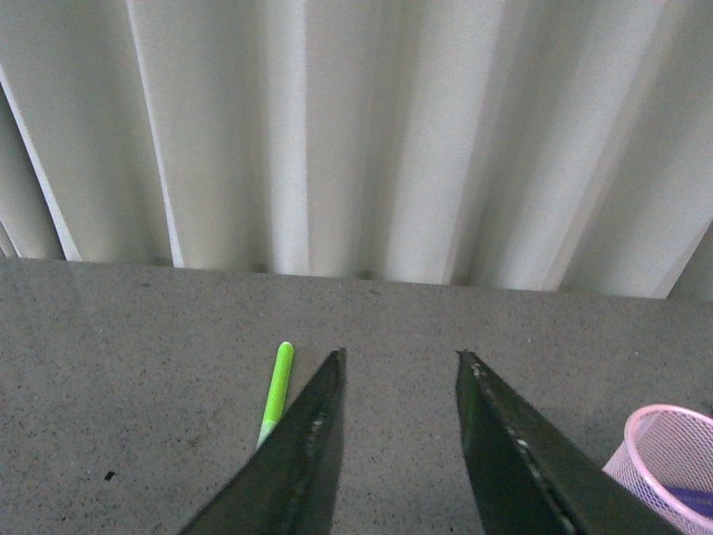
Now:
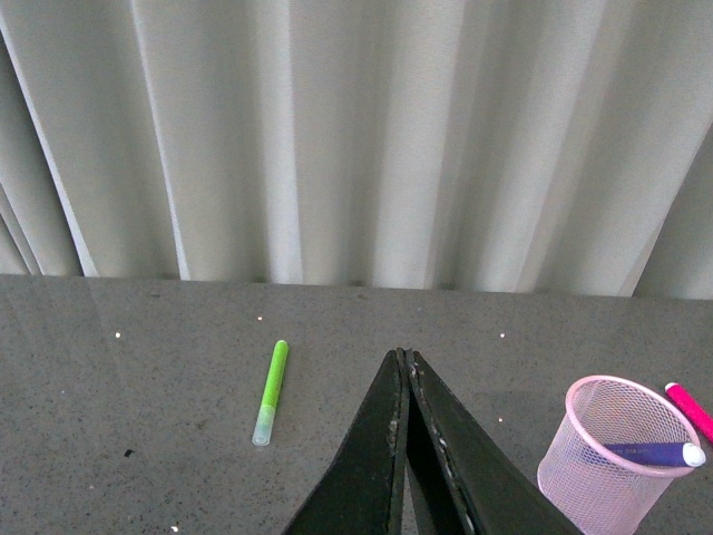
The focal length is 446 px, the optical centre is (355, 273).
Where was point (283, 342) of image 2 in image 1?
[288, 344]
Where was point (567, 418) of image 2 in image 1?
[624, 451]
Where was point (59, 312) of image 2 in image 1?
[36, 302]
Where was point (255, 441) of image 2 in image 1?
hidden
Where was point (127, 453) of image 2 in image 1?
[108, 475]
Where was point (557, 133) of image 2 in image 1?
[606, 115]
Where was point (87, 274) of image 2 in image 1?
[69, 258]
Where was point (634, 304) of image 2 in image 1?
[670, 308]
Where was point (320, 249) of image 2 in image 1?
[329, 238]
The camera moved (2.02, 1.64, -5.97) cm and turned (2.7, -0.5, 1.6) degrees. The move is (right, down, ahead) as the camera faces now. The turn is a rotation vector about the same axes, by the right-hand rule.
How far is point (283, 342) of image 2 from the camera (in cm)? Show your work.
Same point in image 1: (288, 344)
Lens distortion: small
Without the rotation = (288, 344) rotated by (-2.7, 0.5, -1.6) degrees = (294, 367)
Parallax in y = 367 - 342 = 25 px
Pixels from centre = 367 - 273 = 94 px
Depth = (focal length * move down - pixels from centre * move ahead) / parallax = (446 * 1.64 - 94 * (-5.97)) / 25 = (731.44 - (-561.18)) / 25 = 1292.62 / 25 = 51.7 cm
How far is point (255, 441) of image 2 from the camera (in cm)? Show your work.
Same point in image 1: hidden, so can't triangulate
Estimated depth ~ 40.5 cm
